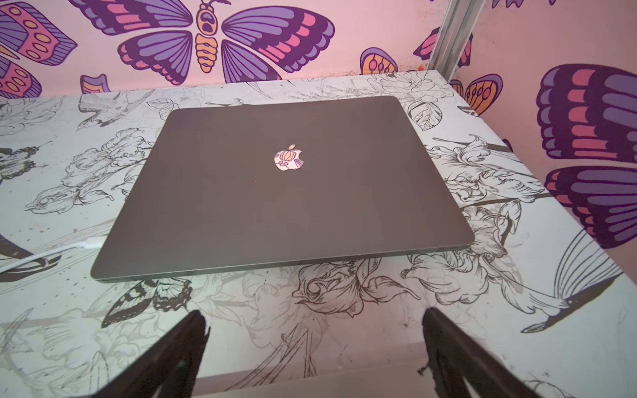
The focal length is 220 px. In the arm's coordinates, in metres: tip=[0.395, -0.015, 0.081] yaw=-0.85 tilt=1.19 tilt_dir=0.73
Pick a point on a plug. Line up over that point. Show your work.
Plug: pixel (90, 243)
Where the gripper would land: (316, 353)
Offset right in the picture ≈ -0.198 m
Offset up in the picture ≈ 0.075 m
Picture right, in the arm's axes = (cos(yaw), sin(yaw)) = (cos(-0.85), sin(-0.85)) = (0.660, -0.751)
Picture up, in the arm's axes = (-sin(yaw), cos(yaw)) = (0.751, 0.660)
Move = offset right × picture right + offset up × picture up = -0.198 × (0.660, -0.751) + 0.075 × (0.751, 0.660) = (-0.074, 0.198) m
Goal = tip + move = (0.395, -0.015) + (-0.074, 0.198) = (0.321, 0.183) m
Distance to move = √((-0.074)² + 0.198²) = 0.211 m
Lined up to begin with (within 0.02 m)? 0.211 ≥ 0.02, so no
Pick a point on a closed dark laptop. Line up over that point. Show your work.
Closed dark laptop: pixel (285, 185)
Where the gripper would land: (316, 353)
Offset right in the picture ≈ -0.028 m
Offset up in the picture ≈ 0.126 m
Picture right, in the arm's axes = (cos(yaw), sin(yaw)) = (cos(-0.85), sin(-0.85)) = (0.660, -0.751)
Picture up, in the arm's axes = (-sin(yaw), cos(yaw)) = (0.751, 0.660)
Move = offset right × picture right + offset up × picture up = -0.028 × (0.660, -0.751) + 0.126 × (0.751, 0.660) = (0.076, 0.104) m
Goal = tip + move = (0.395, -0.015) + (0.076, 0.104) = (0.471, 0.089) m
Distance to move = √(0.076² + 0.104²) = 0.129 m
Lined up to begin with (within 0.02 m)? 0.129 ≥ 0.02, so no
